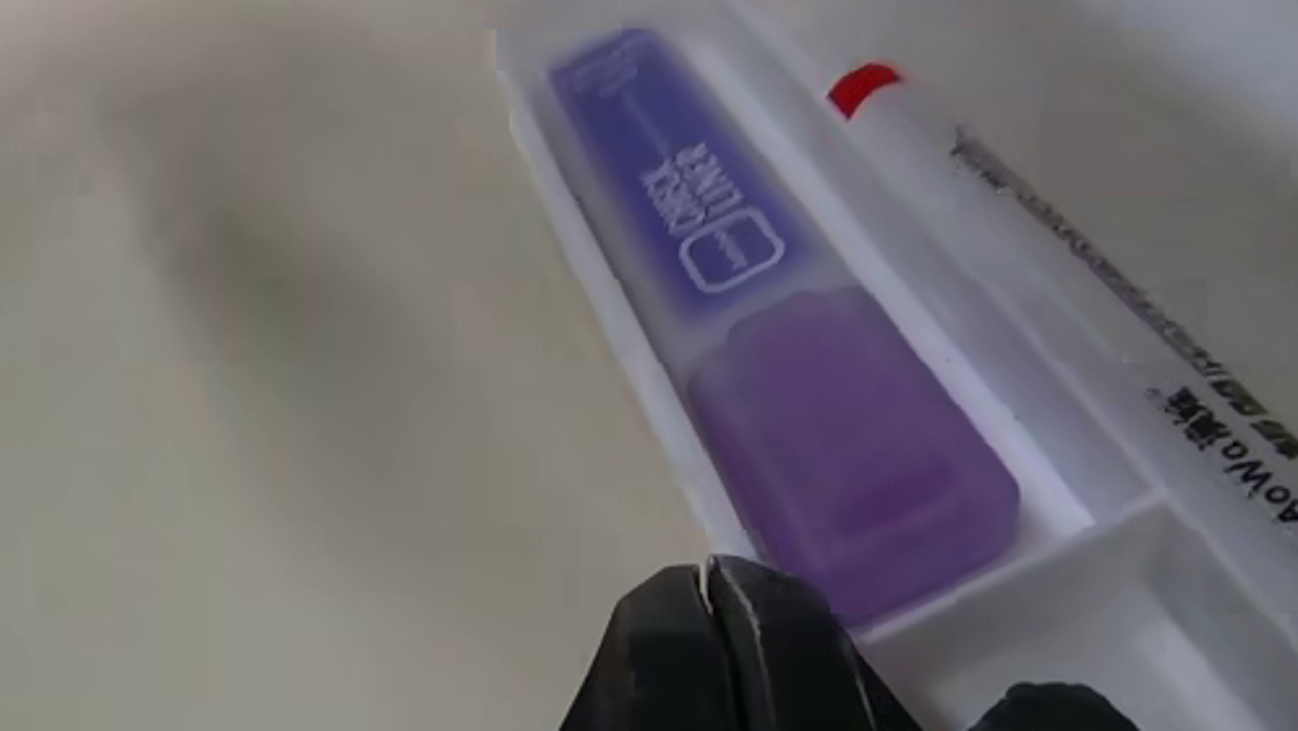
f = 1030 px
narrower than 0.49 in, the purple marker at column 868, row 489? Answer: Nope
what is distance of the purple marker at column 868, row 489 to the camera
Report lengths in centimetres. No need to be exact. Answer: 11 cm
